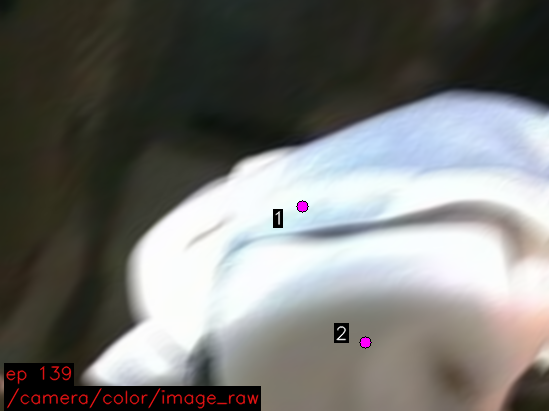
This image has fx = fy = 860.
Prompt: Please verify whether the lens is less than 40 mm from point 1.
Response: No

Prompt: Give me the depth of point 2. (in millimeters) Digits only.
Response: 60

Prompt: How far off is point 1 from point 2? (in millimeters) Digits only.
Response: 16

